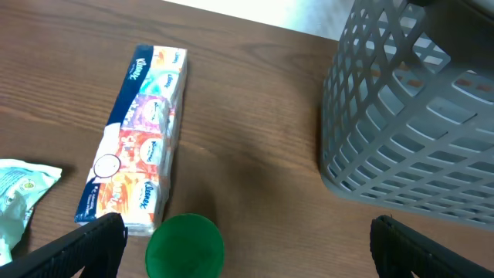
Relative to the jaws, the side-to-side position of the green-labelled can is 5 cm left.
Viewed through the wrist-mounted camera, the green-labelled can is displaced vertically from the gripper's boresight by 10 cm down.
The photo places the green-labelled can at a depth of 21 cm.
